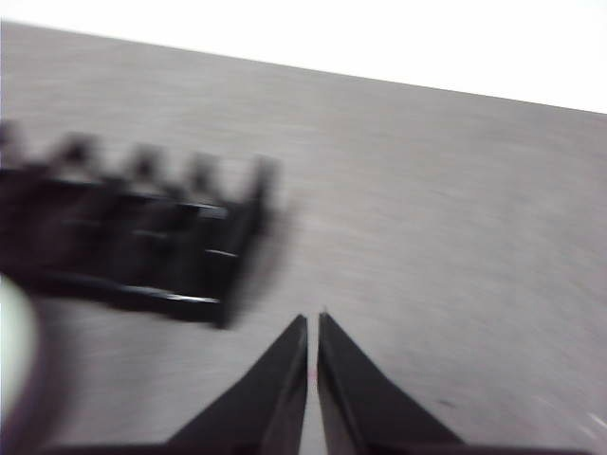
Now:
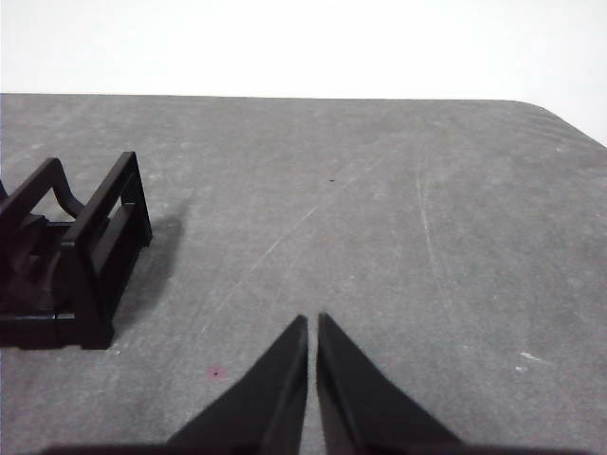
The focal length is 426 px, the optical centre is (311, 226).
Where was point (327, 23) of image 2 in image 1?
[470, 15]
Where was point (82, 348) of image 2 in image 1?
[211, 322]
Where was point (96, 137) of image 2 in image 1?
[230, 108]
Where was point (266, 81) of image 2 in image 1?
[393, 65]
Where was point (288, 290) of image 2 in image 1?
[382, 307]
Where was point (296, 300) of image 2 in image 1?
[388, 319]
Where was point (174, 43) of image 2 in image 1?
[311, 17]
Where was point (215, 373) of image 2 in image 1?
hidden
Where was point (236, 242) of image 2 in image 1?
[342, 246]
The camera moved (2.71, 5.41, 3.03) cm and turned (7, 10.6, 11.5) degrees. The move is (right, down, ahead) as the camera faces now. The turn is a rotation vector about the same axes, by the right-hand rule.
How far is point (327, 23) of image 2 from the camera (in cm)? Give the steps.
Same point in image 1: (470, 15)
Lens distortion: small
Without the rotation = (470, 15) rotated by (-7, -10.6, -11.5) degrees = (344, 66)
Disparity in y = 66 - 23 = 43 px
Pixels from centre = 66 - 226 = -160 px
Depth = (focal length * move down - pixels from centre * move ahead) / disparity = (426 * 5.41 - (-160) * 3.03) / 43 = (2304.66 - (-484.8)) / 43 = 2789.46 / 43 = 64.9 cm
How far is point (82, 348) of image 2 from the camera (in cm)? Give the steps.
Same point in image 1: (211, 322)
Lens distortion: small
Without the rotation = (211, 322) rotated by (-7, -10.6, -11.5) degrees = (147, 415)
Disparity in y = 415 - 348 = 67 px
Pixels from centre = 415 - 226 = 189 px
Depth = (focal length * move down - pixels from centre * move ahead) / disparity = (426 * 5.41 - 189 * 3.03) / 67 = (2304.66 - 572.67) / 67 = 1731.99 / 67 = 25.9 cm
